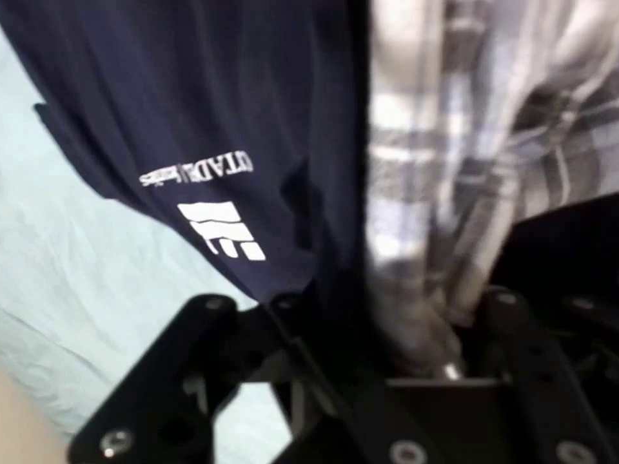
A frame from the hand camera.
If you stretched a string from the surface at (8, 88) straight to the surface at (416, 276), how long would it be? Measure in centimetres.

43.6

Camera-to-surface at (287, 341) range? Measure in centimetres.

10.8

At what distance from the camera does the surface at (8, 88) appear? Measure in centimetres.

40.5

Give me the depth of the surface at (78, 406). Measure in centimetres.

107.7

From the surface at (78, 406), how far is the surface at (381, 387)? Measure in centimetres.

119.2

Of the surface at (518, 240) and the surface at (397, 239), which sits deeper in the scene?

surface at (518, 240)

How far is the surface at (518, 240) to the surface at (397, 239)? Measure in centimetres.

5.0

